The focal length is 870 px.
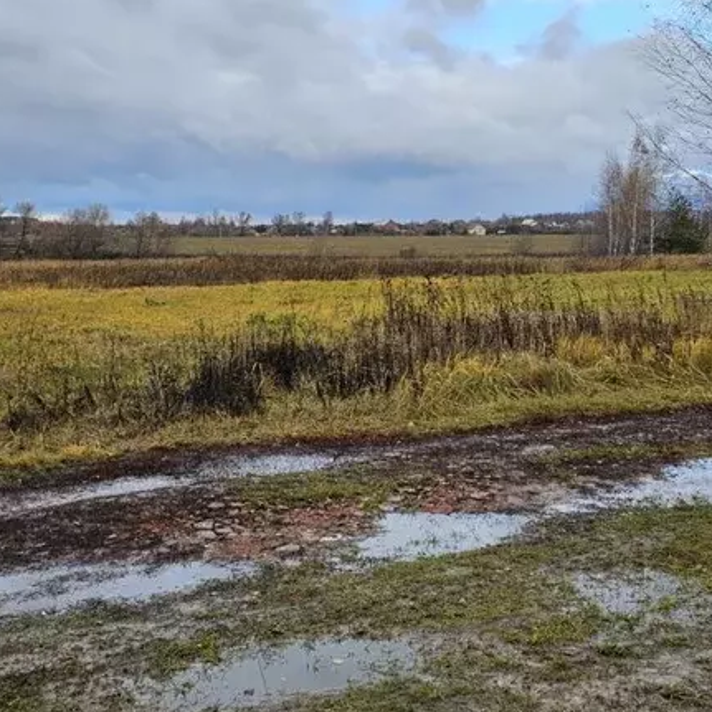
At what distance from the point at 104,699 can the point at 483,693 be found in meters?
1.70

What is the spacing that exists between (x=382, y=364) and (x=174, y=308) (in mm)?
19020

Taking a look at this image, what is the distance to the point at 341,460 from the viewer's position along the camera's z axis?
8.79 metres

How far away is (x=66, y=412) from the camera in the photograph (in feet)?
34.5

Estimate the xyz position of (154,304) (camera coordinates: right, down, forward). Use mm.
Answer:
(-7318, -1888, 31397)

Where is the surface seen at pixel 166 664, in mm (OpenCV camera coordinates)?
(-933, 1499, 4426)

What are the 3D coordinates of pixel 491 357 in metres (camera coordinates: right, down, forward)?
(1.95, 0.00, 12.64)

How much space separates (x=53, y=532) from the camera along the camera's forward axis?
21.8 ft

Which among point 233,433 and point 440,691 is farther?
point 233,433

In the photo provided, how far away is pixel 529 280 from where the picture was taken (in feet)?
123

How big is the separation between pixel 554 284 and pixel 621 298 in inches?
384

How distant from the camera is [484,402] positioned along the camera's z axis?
11313mm

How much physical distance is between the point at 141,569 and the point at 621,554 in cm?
315

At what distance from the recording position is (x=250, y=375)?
11804 millimetres

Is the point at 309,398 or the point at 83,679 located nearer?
the point at 83,679

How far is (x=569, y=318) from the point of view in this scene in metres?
14.3

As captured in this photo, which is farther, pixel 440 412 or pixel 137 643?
pixel 440 412

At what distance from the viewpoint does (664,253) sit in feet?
236

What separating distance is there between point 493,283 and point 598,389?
21.6 m

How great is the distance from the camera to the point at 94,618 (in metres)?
5.03

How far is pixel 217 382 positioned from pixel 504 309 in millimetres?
5519

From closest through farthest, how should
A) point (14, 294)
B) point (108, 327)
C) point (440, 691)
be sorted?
point (440, 691) → point (108, 327) → point (14, 294)

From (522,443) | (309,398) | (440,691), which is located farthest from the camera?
(309,398)
